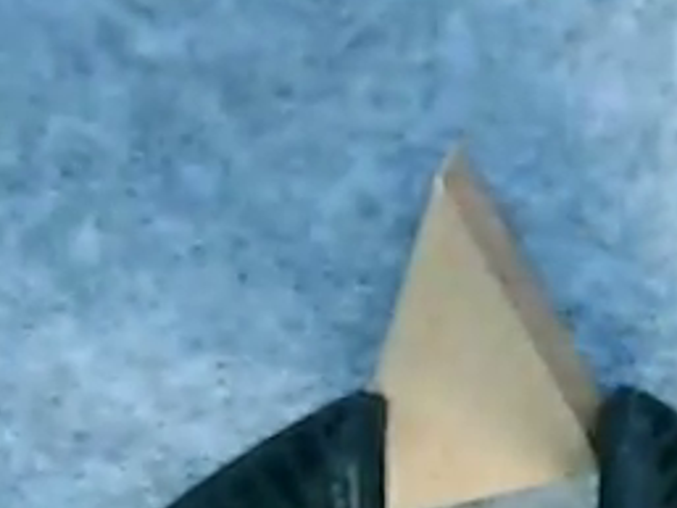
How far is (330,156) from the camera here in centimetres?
11.2

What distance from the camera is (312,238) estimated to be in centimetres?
11.7

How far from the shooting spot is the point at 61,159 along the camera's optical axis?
0.391 ft

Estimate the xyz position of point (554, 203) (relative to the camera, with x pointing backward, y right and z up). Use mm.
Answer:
(-109, 20, 5)

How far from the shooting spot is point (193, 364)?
13.1cm

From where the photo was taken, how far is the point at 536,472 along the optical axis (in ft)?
0.383

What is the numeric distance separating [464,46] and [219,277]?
0.122 ft

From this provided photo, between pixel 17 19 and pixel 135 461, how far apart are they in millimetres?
54

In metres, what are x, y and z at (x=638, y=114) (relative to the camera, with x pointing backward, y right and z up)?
(-0.101, 0.026, 0.012)

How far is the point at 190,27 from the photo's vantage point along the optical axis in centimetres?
10.7

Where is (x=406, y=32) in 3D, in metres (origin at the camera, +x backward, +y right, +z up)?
(-0.102, 0.006, 0.019)

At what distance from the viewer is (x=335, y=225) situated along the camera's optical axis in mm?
116

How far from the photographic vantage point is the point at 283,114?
0.362ft

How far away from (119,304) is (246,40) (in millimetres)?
35

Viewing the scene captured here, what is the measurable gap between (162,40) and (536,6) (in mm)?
34

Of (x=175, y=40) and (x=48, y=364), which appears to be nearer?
(x=175, y=40)

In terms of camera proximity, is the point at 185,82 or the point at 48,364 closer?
the point at 185,82

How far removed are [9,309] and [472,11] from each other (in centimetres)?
6.2

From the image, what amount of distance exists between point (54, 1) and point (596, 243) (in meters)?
0.054

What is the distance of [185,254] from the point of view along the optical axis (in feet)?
0.402
